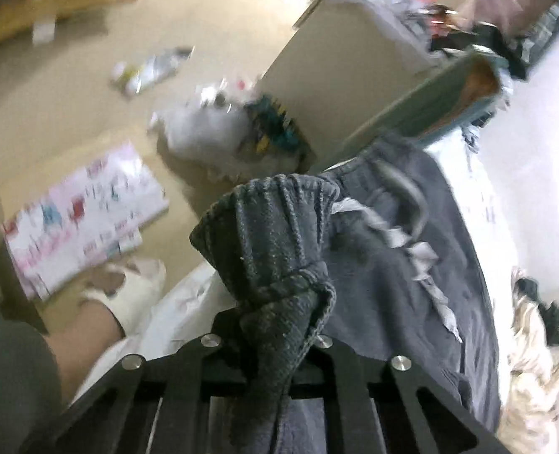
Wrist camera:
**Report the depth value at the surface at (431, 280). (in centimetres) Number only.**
27.0

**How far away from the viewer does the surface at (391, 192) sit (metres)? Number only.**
0.242

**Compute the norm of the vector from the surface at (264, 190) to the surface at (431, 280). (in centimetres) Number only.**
27.3

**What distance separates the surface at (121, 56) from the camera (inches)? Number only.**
25.3

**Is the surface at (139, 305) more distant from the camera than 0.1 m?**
Yes.

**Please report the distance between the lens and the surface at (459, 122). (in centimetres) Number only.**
30.3

